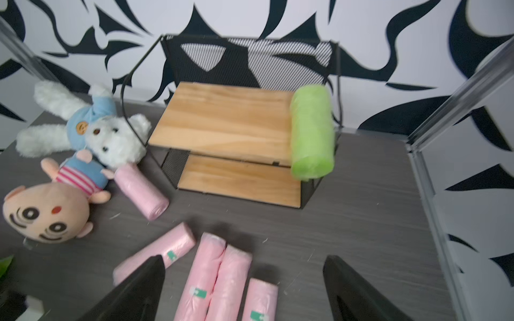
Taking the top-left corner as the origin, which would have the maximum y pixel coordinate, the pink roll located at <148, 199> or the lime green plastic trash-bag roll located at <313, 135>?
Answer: the pink roll
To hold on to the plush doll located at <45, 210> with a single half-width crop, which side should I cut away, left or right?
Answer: right
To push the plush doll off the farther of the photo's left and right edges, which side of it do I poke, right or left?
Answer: left
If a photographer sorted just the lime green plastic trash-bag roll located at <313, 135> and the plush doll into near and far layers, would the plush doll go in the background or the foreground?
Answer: the background
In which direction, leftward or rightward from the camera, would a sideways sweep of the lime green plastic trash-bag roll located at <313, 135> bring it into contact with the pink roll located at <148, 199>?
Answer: leftward
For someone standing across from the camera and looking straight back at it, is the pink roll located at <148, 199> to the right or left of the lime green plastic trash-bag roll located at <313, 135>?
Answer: right
